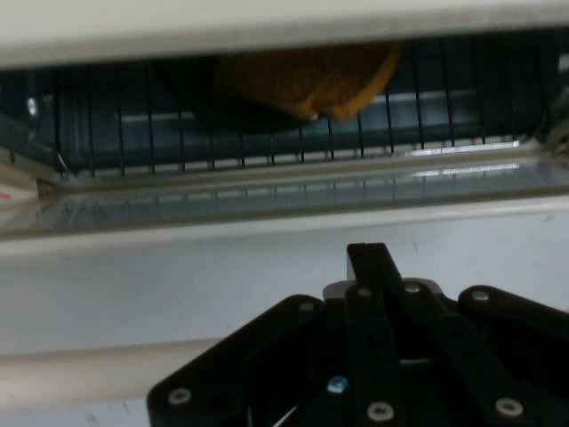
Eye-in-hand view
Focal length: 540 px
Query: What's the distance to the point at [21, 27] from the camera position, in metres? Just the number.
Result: 0.158
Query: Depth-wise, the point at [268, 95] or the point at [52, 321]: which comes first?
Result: point at [268, 95]
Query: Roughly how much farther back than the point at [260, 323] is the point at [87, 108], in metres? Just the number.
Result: 0.327
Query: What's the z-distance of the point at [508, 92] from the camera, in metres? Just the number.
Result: 0.461
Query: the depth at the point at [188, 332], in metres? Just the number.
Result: 0.464
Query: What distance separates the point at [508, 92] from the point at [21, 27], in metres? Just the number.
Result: 0.407
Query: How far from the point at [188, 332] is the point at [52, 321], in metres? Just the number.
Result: 0.119
